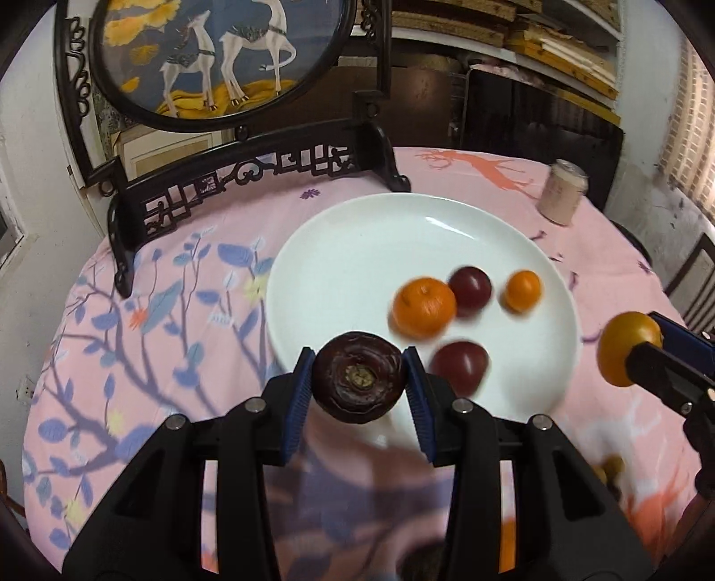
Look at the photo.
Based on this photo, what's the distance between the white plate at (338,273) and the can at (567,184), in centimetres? approx. 34.3 centimetres
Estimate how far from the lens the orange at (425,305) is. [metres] approx. 0.176 metres
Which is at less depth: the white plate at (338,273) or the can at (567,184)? the white plate
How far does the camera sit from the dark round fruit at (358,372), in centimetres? approx. 10.6 centimetres
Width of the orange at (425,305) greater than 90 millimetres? no
